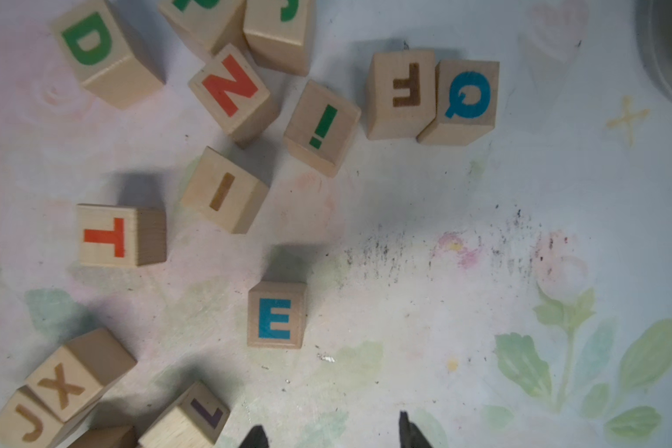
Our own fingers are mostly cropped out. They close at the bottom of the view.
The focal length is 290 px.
the pale wooden letter block at <318, 138> distance (gripper tips):
120 millimetres
